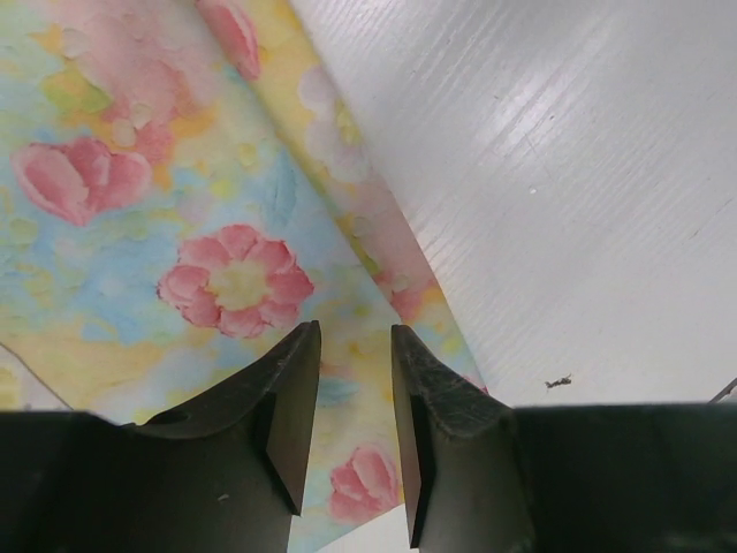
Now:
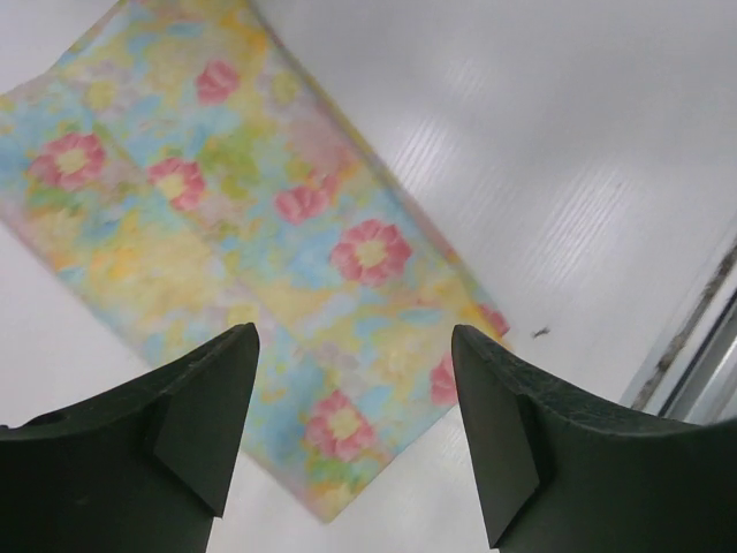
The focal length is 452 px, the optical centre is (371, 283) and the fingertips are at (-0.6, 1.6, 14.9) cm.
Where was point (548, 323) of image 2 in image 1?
[575, 367]
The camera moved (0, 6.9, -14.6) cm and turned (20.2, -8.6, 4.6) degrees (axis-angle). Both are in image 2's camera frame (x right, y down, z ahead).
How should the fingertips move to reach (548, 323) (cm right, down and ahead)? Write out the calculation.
Same point in image 1: (575, 367)
Lens distortion: small
Without the rotation = (575, 367) rotated by (-20.2, 8.6, -4.6) degrees = (717, 544)
Shift in y = 544 − 323 = 221 px
Pixels from centre = 544 − 283 = 261 px
Depth = (focal length × move down − pixels from centre × move ahead) ÷ shift = (452 × 6.9 − 261 × (-14.6)) ÷ 221 = (3118.8 − (-3810.6)) ÷ 221 = 6929.4 ÷ 221 = 31.4 cm
Right of the camera = (x − centre x) × depth ÷ focal length = (548 − 371) × 31.4 ÷ 452 = 12.3 cm
Down from the camera = (y − centre y) × depth ÷ focal length = (323 − 283) × 31.4 ÷ 452 = 2.8 cm
Offset = (right, down, depth) − fingertips = (12.3, 2.8, 31.4) − (-0.6, 1.6, 14.9) = (12.9, 1.2, 16.5) cm
Between the fingers? no
